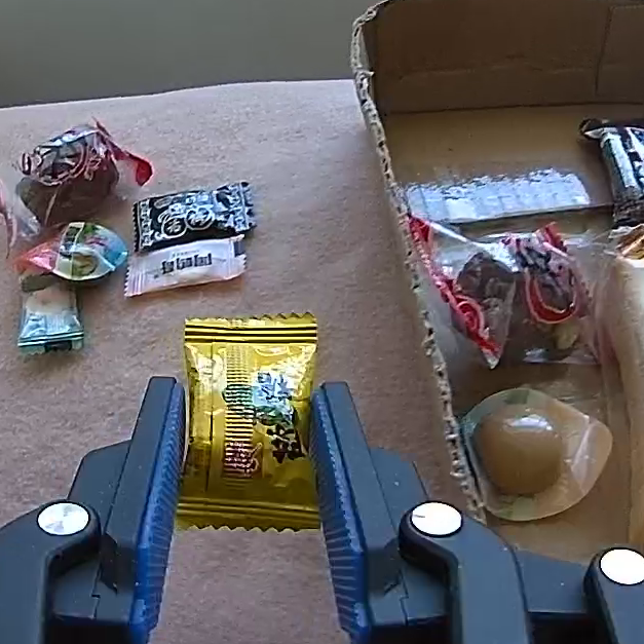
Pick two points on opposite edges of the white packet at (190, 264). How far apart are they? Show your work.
Actual size ≈ 4.8 cm
Opposite edges: (129, 275), (245, 255)
Apparent size = √((245 − 129)² + (275 − 255)²) = 118 px
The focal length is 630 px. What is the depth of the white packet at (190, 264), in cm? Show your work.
Distance from the camera = focal length × actual size / apparent size = 630 × 4.8 / 118 = 25.6 cm
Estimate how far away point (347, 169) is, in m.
0.279
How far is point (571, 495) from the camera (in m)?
0.153
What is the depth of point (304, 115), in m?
0.310
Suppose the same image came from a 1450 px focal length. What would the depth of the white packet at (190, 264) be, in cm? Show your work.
Distance from the camera = focal length × actual size / apparent size = 1450 × 4.8 / 118 = 59.0 cm
